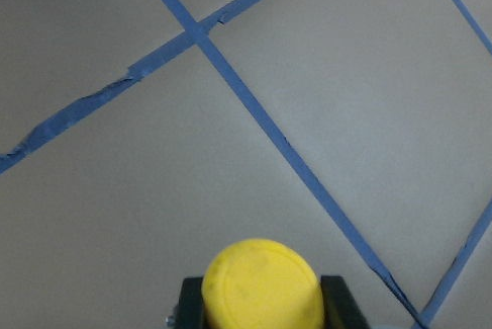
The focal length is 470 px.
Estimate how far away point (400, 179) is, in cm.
33.0
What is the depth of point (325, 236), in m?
0.293
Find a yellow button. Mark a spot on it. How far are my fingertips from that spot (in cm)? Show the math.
Where the fingertips would meet: pixel (261, 305), depth: about 16.0 cm
Yellow button: pixel (262, 293), depth: about 14.0 cm
Forward = object depth - fingertip depth = 14.0 - 16.0 = -2.0 cm
Right of the fingertips: about -0.1 cm
Down from the fingertips: about -1.1 cm
Distance = sqrt(forward^2 + right^2 + down^2) = sqrt((-2.0)^2 + (-0.1)^2 + (-1.1)^2) = 2.3 cm
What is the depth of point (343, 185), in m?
0.308
